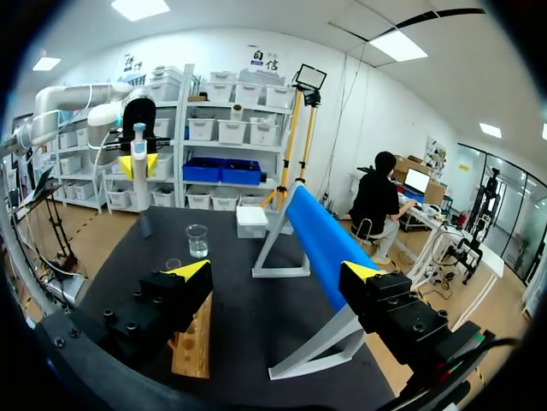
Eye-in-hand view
depth of the spot at pixel x=376, y=111
Answer in m. Leave out the unit.
2.41
What is the distance between the camera and the spot at pixel x=244, y=336, in m? Leave out the unit.
0.29
I need to know: is the spot at pixel x=285, y=279 nearer the camera than the spot at pixel x=240, y=58 is? True or false?
true
